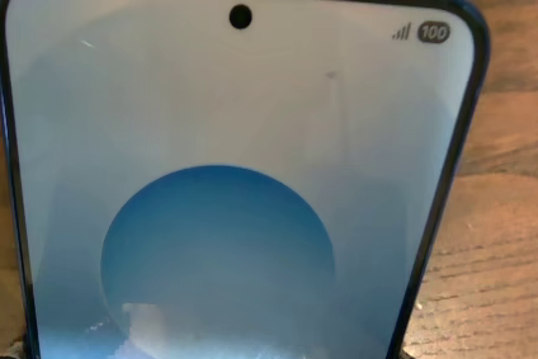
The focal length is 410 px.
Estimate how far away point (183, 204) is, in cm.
7.2
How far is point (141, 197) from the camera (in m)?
0.072
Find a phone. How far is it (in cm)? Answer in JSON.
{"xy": [237, 131], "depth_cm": 6.7}
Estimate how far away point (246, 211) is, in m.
0.072
